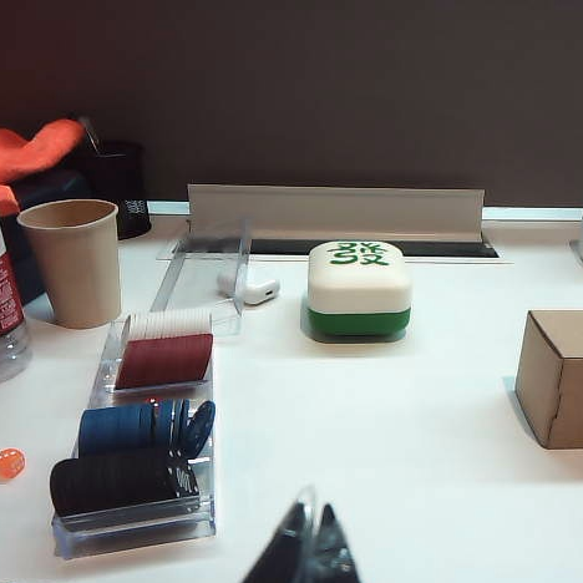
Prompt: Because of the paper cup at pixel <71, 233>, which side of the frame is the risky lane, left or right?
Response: left

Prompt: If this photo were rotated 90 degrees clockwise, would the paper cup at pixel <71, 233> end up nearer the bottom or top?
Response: top

